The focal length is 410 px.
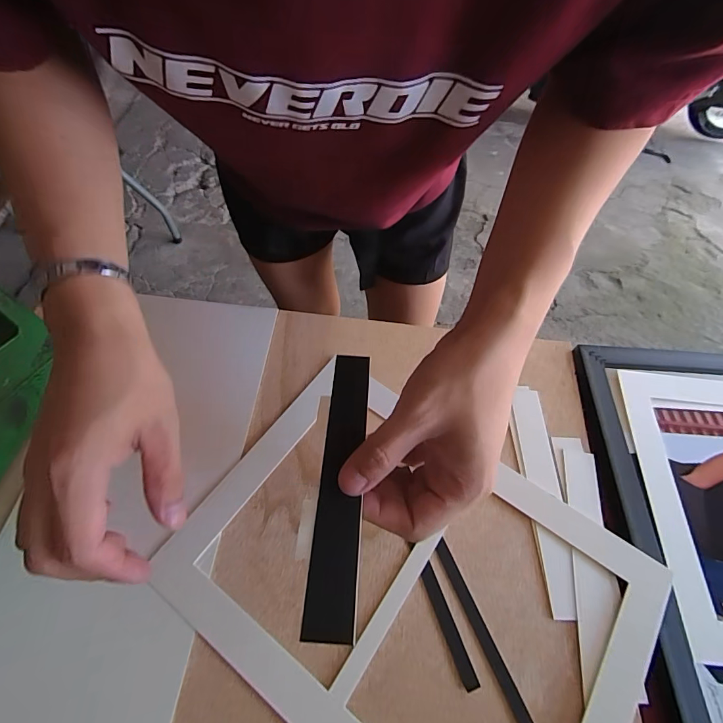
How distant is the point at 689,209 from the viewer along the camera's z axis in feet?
5.651

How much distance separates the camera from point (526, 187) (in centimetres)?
28.4

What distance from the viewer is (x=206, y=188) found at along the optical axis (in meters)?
1.682

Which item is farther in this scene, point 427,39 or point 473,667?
point 473,667

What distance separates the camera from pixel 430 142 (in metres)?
0.286

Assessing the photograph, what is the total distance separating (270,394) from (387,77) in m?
0.247

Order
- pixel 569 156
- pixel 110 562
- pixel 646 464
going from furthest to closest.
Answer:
pixel 646 464 > pixel 569 156 > pixel 110 562

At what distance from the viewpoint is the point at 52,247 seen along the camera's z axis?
0.785 ft

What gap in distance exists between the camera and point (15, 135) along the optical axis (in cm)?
25.5

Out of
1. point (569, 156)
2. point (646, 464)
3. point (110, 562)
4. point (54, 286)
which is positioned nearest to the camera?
point (110, 562)

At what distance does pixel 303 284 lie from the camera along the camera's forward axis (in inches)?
25.06

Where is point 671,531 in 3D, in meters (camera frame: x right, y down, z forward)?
(0.239, 0.131, 0.314)

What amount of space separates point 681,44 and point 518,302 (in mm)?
158

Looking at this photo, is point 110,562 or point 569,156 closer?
point 110,562

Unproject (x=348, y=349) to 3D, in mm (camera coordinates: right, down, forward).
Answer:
(-12, -11, 383)

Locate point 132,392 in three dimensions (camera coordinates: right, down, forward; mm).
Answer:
(-126, 17, 224)

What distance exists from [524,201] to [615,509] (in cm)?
24.2

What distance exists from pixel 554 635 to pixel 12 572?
0.377 m

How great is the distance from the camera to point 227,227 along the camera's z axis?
1526mm

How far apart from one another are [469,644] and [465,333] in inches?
8.20

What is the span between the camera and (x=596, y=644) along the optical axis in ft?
0.889

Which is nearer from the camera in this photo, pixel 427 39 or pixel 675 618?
pixel 427 39

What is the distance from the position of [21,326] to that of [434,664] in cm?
38.1
